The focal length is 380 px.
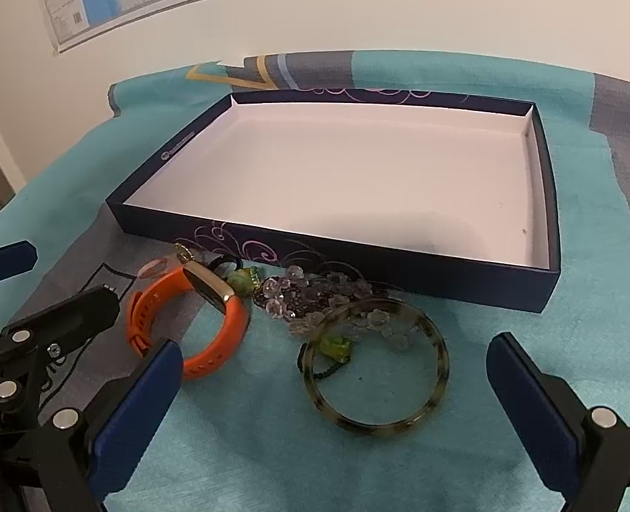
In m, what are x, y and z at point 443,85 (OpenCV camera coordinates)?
(0.126, -0.169, 0.328)

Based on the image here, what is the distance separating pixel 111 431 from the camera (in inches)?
2.62

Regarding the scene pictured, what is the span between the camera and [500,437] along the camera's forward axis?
0.411 feet

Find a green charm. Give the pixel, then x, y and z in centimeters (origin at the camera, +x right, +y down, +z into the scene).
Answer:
(336, 348), at (1.0, 4.2, 16.4)

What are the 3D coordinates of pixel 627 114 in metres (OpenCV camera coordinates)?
(0.304, -0.135, 0.250)

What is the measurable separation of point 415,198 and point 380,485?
173 millimetres

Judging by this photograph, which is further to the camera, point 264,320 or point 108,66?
point 108,66

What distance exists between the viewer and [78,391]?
0.175 m

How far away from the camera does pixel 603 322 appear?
0.145 metres

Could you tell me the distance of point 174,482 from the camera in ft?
0.445

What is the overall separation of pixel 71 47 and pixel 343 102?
1.962 feet

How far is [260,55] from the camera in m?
0.412

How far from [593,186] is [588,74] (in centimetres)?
14.9

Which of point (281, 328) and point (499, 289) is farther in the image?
point (281, 328)

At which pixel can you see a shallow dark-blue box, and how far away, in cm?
[330, 251], 18.5 cm

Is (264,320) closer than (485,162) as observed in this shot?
Yes

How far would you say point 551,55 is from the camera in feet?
0.892

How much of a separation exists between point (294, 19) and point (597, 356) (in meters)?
0.420

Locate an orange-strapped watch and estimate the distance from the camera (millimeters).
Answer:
(233, 327), 174 millimeters

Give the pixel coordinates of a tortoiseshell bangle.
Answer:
[373,424]

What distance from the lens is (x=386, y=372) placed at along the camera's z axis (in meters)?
0.159
